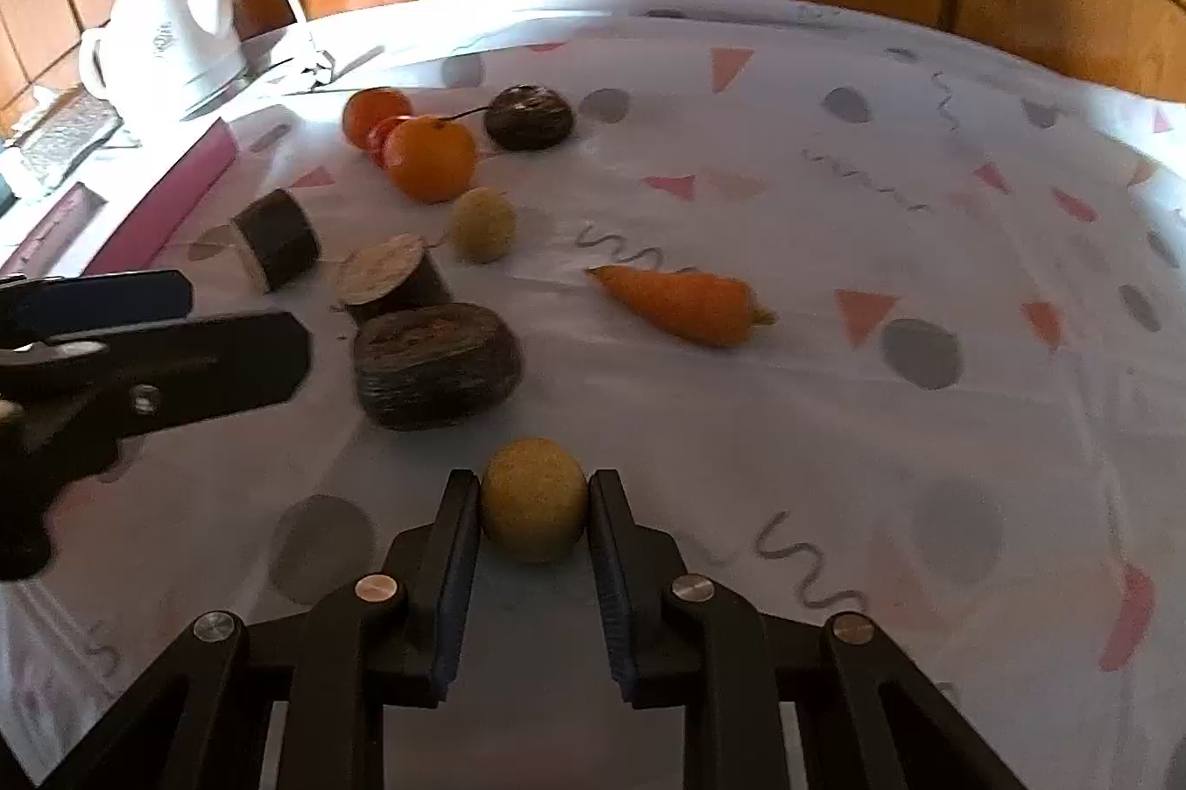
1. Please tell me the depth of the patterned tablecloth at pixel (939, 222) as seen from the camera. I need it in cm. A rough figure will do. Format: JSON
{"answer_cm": 18}
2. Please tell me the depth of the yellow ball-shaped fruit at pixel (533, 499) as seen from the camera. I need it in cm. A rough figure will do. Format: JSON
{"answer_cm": 11}
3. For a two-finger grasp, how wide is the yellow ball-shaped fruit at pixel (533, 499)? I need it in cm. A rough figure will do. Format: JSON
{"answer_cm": 2}
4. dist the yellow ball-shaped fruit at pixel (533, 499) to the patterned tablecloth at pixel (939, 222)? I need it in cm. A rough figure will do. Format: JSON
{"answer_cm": 21}
